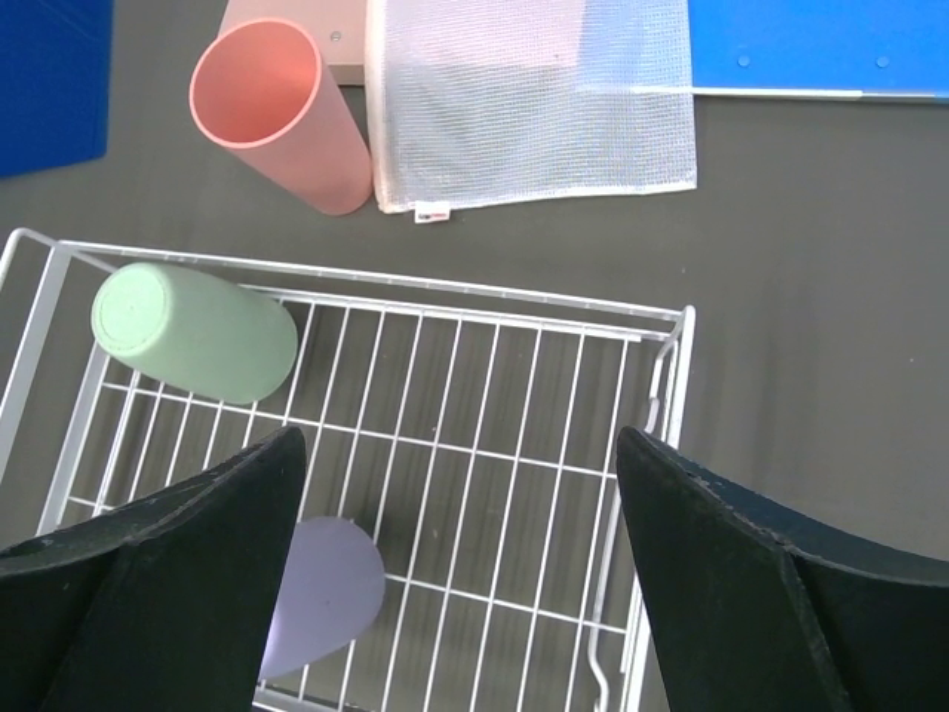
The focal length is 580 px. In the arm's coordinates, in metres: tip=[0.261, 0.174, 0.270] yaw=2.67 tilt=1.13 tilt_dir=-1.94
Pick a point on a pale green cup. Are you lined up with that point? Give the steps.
Pale green cup: at (202, 334)
Going straight down, the gripper lands at: (544, 482)
Offset right in the image ~ -0.174 m
Offset up in the image ~ 0.074 m
Image right, in the arm's axes = (cos(yaw), sin(yaw)) = (cos(2.67), sin(2.67)) = (-0.891, 0.454)
Image up, in the arm's axes = (-sin(yaw), cos(yaw)) = (-0.454, -0.891)
Move = offset right * image right + offset up * image up = -0.174 * (-0.891, 0.454) + 0.074 * (-0.454, -0.891) = (0.121, -0.145) m
Target = tip + move = (0.261, 0.174) + (0.121, -0.145) = (0.382, 0.029) m
Distance to move = sqrt(0.121**2 + (-0.145)**2) = 0.189 m
Lined up (within 0.02 m)? 0.189 >= 0.02, so no
